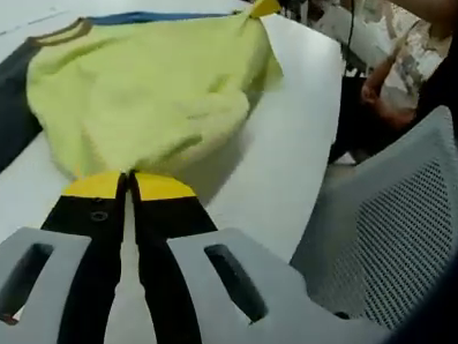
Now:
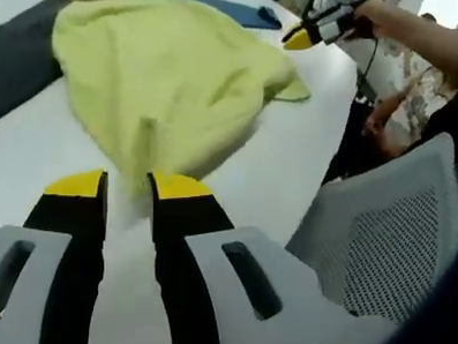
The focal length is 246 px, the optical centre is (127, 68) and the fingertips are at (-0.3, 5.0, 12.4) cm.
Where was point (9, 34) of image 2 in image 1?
out of view
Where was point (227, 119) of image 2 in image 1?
[214, 136]
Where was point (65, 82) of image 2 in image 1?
[45, 136]
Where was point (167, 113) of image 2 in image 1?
[149, 148]
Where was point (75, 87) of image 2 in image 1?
[55, 139]
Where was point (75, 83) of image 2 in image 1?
[55, 136]
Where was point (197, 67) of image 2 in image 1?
[175, 92]
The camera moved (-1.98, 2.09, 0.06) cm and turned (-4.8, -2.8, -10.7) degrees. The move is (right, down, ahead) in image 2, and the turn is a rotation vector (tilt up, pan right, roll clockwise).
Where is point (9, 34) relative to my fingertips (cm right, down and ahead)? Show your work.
Match in image 1: out of view, so can't triangulate
Estimated depth ≈ 31.1 cm
Right of the camera ≈ -16.3 cm
Down from the camera ≈ -4.8 cm
From the fingertips = (right, down, depth) − fingertips = (-16.3, -4.8, 31.1) − (-0.3, 5.0, 12.4) = (-16.0, -9.8, 18.7) cm
Is that point where the fingertips would close? no
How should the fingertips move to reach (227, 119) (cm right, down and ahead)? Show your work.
Match in image 1: (214, 136)
Lens distortion: too large to triangulate
Estimated depth ≈ 22.5 cm
Right of the camera ≈ 9.9 cm
Down from the camera ≈ 5.0 cm
From the fingertips = (right, down, depth) − fingertips = (9.9, 5.0, 22.5) − (-0.3, 5.0, 12.4) = (10.2, 0.0, 10.1) cm
Is that point where the fingertips would close? no
